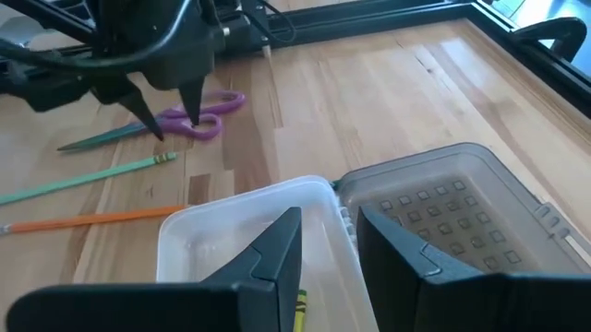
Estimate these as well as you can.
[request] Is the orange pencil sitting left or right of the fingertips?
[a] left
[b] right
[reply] a
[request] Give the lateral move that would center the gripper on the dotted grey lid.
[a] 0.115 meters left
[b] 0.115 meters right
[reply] b
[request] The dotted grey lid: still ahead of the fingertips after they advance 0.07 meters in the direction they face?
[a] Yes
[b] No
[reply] a
